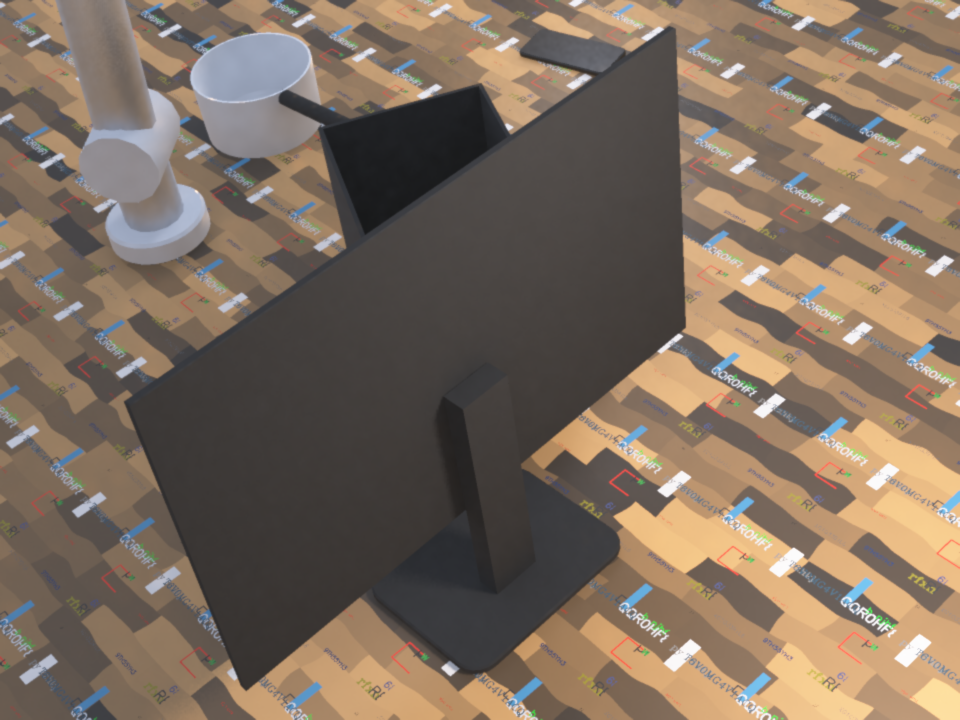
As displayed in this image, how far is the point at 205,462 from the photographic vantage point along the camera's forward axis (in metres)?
1.159

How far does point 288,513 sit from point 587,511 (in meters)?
0.426

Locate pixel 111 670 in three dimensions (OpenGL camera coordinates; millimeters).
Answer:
(-368, -310, -1513)

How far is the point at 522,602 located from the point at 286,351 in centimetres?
45.7

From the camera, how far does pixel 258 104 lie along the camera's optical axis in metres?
2.040

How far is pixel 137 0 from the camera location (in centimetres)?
245.1

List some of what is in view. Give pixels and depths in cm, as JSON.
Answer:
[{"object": "phone", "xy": [571, 52], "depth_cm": 218.0}]

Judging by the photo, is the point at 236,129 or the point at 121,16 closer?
the point at 121,16

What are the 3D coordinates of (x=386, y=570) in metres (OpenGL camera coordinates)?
(-0.086, -0.195, -1.399)

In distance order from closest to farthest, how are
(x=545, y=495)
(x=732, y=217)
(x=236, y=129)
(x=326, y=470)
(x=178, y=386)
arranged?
1. (x=178, y=386)
2. (x=326, y=470)
3. (x=545, y=495)
4. (x=732, y=217)
5. (x=236, y=129)

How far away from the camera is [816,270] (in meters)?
1.805

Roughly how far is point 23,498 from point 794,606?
2.794 ft

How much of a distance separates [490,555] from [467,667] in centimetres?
10.9

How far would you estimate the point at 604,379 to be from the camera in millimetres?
1519

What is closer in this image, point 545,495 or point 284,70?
point 545,495

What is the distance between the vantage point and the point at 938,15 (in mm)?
2150

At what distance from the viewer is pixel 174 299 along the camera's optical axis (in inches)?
75.14

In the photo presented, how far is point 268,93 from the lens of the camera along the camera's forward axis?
7.239 ft
